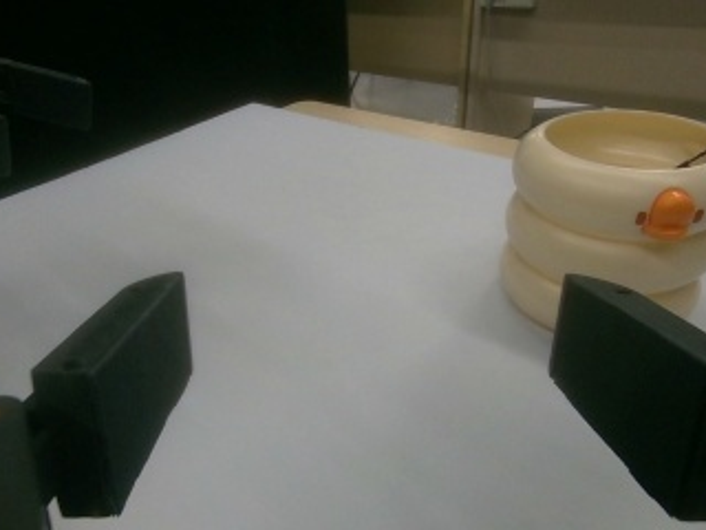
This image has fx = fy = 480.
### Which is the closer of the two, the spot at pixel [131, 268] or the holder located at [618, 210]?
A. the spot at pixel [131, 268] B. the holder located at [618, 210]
B

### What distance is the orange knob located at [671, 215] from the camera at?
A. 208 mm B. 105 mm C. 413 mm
A

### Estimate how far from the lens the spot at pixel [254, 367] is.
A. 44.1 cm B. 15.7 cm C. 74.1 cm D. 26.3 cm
D

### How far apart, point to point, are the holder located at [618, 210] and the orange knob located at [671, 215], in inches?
0.8 in.

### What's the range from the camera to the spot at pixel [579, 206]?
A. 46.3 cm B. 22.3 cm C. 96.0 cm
B

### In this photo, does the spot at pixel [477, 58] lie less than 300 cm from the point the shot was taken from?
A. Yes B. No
A

